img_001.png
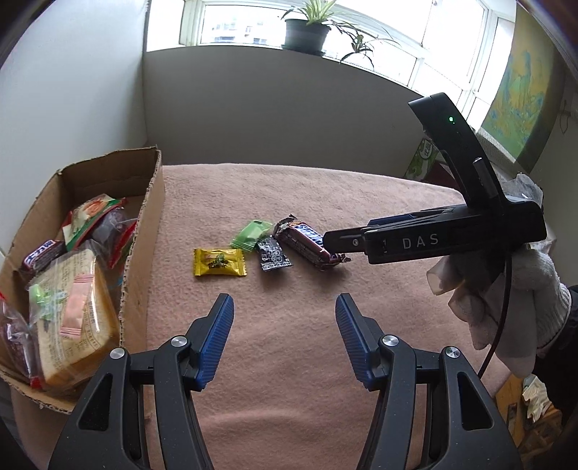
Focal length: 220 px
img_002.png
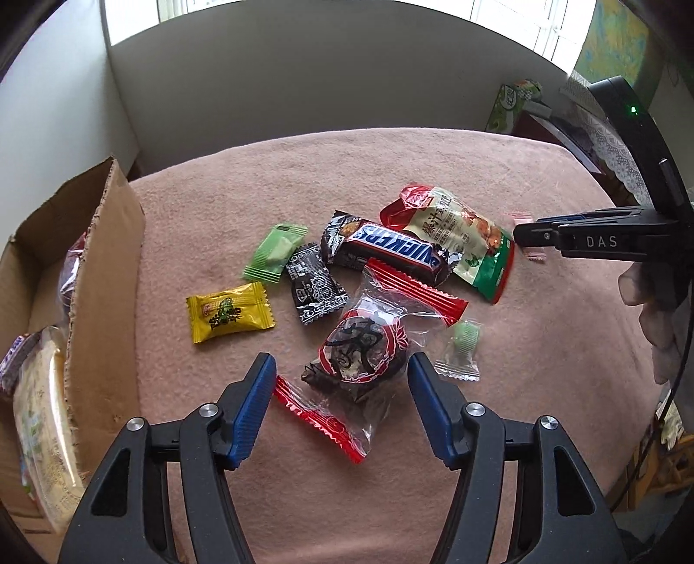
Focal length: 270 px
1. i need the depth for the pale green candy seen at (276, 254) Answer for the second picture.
roughly 15.2 cm
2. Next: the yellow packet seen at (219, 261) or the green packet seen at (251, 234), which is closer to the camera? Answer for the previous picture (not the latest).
the yellow packet
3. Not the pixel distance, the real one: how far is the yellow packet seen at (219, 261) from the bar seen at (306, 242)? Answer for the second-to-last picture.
roughly 8.3 cm
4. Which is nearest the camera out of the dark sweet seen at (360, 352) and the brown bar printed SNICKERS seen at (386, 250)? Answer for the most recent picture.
the dark sweet
